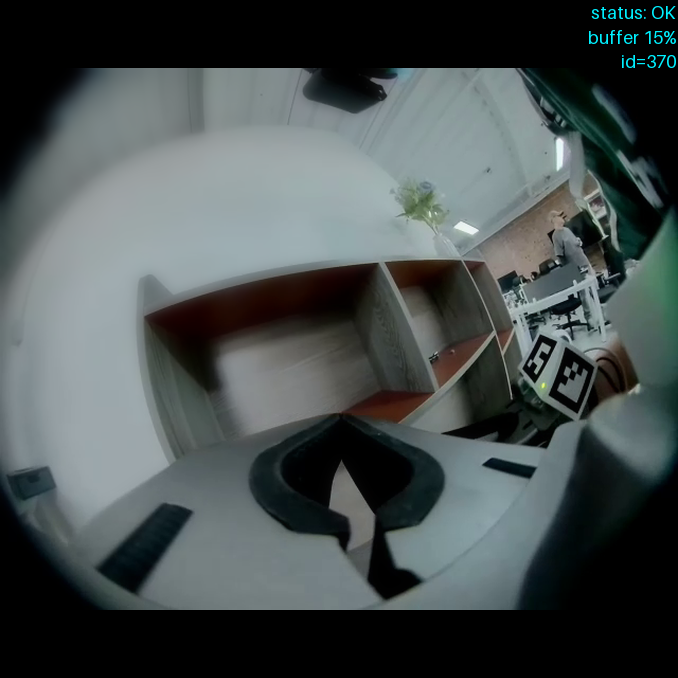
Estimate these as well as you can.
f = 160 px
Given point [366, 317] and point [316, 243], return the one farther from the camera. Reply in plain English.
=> Point [316, 243], by depth.
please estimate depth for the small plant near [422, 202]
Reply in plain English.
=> I'd say 0.394 m.
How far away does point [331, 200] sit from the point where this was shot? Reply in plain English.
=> 0.466 m or so.
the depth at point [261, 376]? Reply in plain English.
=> 0.273 m or so.
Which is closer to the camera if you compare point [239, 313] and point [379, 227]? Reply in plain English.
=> Point [239, 313].
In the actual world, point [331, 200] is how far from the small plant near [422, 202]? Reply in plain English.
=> Close to 0.311 m.
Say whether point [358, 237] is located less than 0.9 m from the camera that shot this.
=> yes
